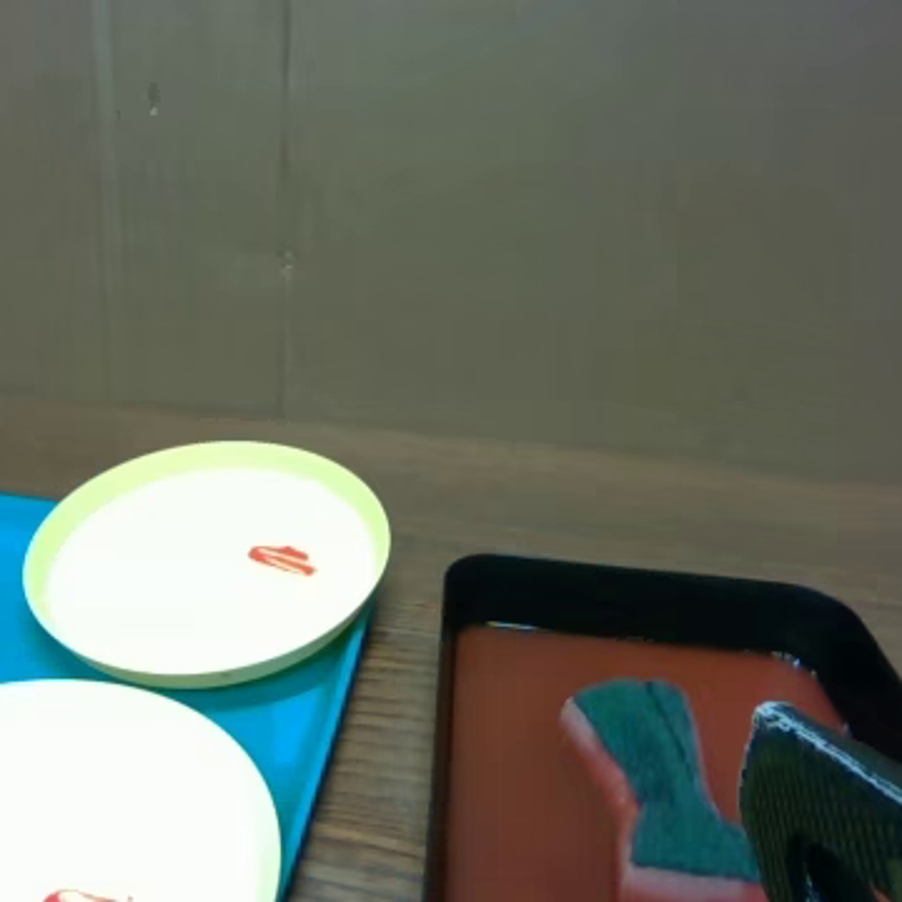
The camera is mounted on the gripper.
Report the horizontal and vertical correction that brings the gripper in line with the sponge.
0.110 m right / 0.161 m down
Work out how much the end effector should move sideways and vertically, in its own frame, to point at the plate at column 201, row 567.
0.080 m left / 0.165 m down
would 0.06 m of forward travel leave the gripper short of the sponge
Yes
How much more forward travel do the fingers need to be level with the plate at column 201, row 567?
Approximately 0.293 m
